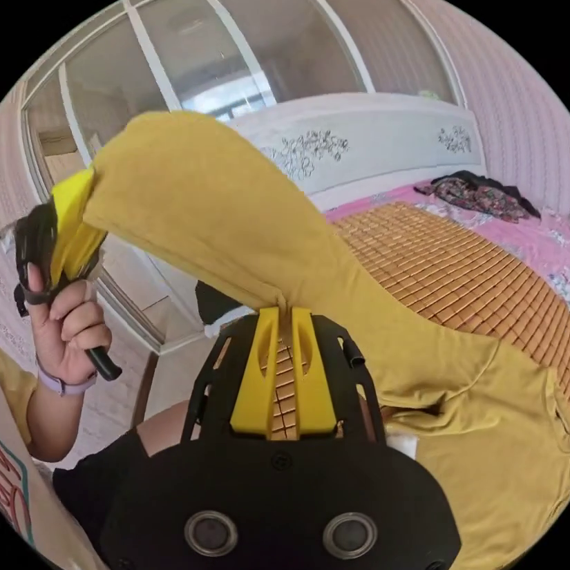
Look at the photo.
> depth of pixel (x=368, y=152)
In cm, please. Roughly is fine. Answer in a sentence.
Pixel (x=368, y=152) lies at roughly 76 centimeters from the camera.
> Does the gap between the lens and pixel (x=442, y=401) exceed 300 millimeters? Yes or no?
no
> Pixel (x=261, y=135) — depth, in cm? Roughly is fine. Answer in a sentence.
Along the camera's viewing axis, pixel (x=261, y=135) is 68 centimeters out.
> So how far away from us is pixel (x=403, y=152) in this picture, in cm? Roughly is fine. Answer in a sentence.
The camera is separated from pixel (x=403, y=152) by 78 centimeters.
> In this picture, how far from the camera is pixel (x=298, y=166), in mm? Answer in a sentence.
From the lens, pixel (x=298, y=166) is about 758 millimeters away.
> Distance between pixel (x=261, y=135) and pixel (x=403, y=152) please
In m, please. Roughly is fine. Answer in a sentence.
The estimated distance from pixel (x=403, y=152) to pixel (x=261, y=135) is 0.71 meters.
